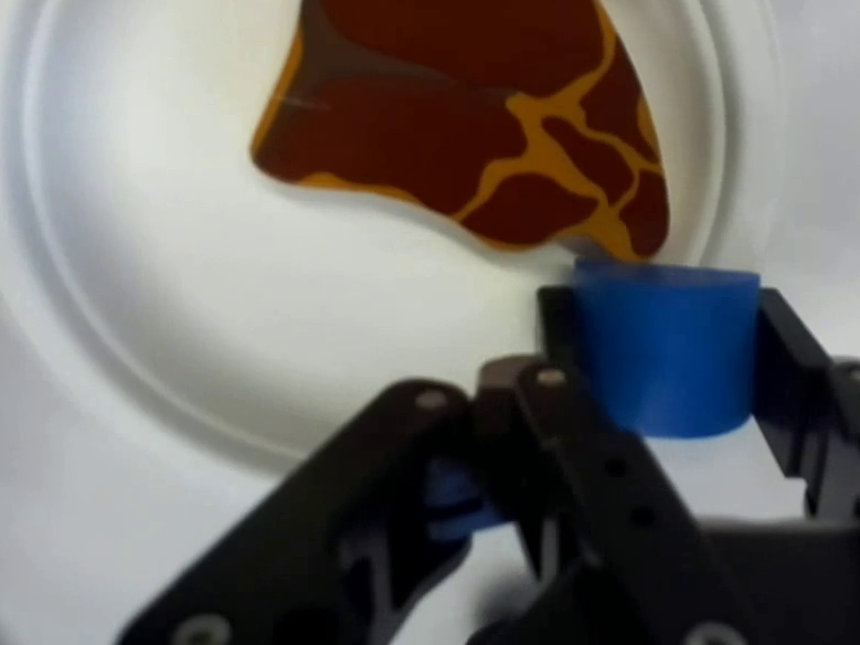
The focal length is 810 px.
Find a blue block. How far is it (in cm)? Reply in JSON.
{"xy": [668, 352], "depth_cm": 14.5}
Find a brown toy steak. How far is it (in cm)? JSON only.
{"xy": [458, 61], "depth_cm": 16.3}
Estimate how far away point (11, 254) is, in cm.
17.1
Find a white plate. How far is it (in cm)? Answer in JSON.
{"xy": [160, 325], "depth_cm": 17.9}
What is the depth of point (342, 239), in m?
0.174
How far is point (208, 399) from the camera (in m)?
0.181
